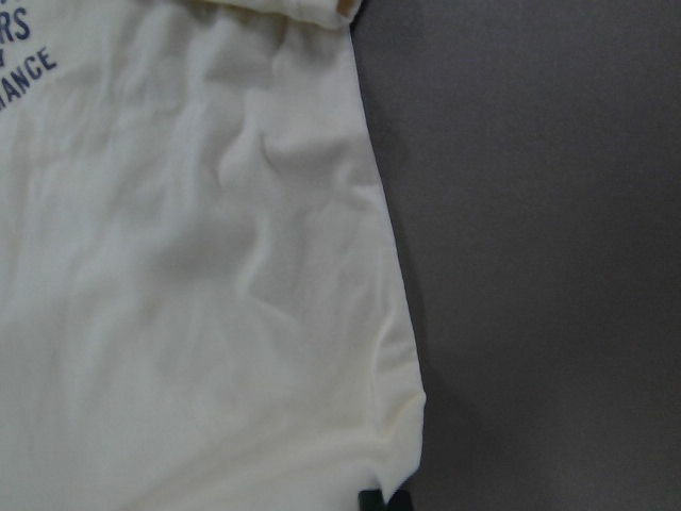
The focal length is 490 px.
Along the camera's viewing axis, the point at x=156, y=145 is 19.1 cm out.
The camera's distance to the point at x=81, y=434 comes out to 19.9 cm.
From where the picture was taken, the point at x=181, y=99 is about 18.9 cm away.
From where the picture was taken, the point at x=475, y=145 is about 17.4 cm away.
